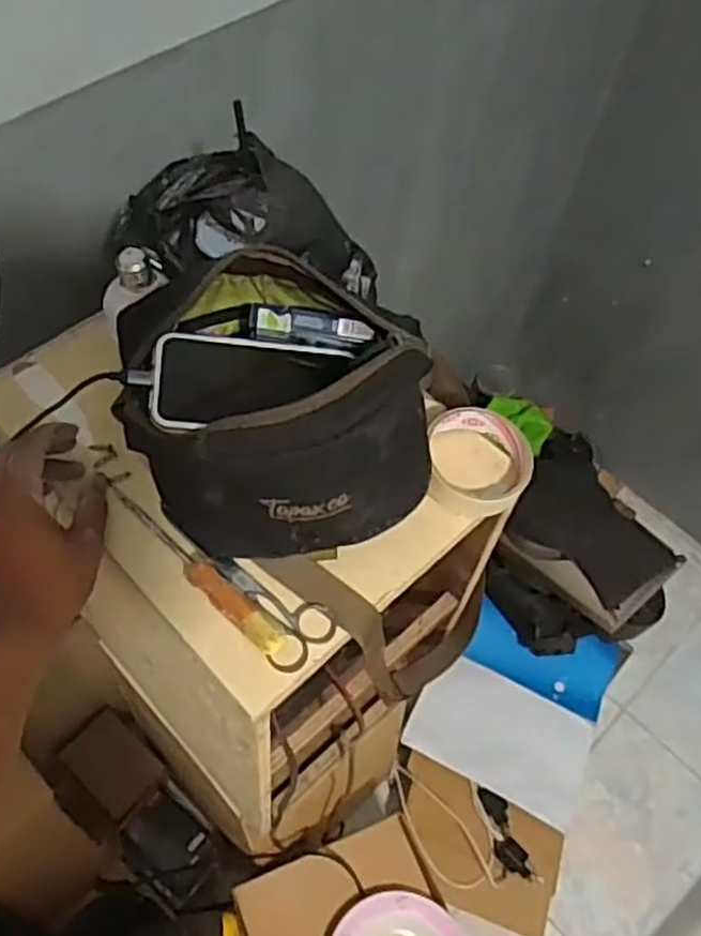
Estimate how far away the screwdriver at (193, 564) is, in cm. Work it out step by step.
Opposite edges: (110, 488), (281, 647)
Physical size across the view ≈ 16.4 cm
Size in pixels = √((281 - 110)² + (647 - 488)²) = 233 px
Focal length ≈ 780 px
Depth = focal length · physical size / size in pixels = 780 · 16.4 / 233 = 54.9 cm
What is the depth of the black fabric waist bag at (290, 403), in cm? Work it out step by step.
Opposite edges: (113, 405), (425, 405)
Physical size across the view ≈ 21.8 cm
Size in pixels = 425 - 113 = 312 px
Depth = focal length · physical size / size in pixels = 780 · 21.8 / 312 = 54.5 cm
